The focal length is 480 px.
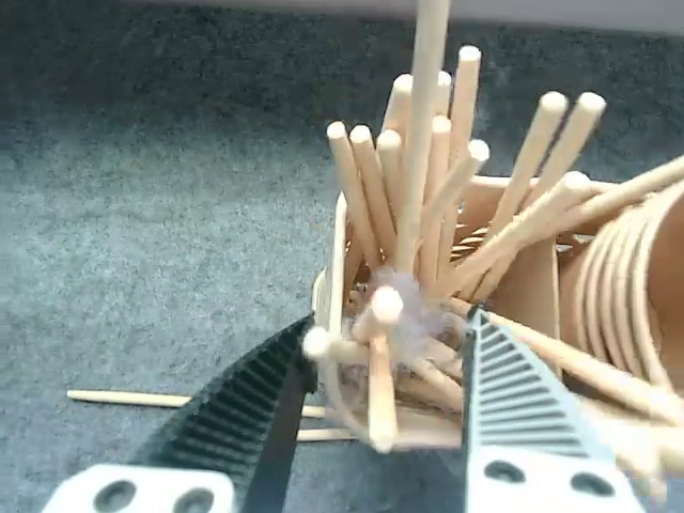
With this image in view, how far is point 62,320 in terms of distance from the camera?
27.0cm

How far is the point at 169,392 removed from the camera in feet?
0.873

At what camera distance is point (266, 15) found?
32.8 cm

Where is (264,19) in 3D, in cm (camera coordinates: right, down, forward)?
(-5.2, -15.9, 32.7)

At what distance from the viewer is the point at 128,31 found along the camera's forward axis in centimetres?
31.6

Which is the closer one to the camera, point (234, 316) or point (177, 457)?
point (177, 457)

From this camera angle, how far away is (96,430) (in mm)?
259

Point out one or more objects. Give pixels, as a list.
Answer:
- cups (631, 290)

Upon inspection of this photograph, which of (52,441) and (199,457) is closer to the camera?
(199,457)

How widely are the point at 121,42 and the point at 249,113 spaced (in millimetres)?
96

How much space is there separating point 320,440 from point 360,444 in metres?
0.023

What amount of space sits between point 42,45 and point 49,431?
9.30 inches

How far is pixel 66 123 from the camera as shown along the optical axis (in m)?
0.297

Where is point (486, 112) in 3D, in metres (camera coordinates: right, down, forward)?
(0.098, -0.096, 0.325)

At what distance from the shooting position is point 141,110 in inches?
11.96

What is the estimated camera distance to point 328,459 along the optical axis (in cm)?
26.6

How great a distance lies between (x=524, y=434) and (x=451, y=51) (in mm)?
306

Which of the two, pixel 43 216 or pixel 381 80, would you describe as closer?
pixel 43 216
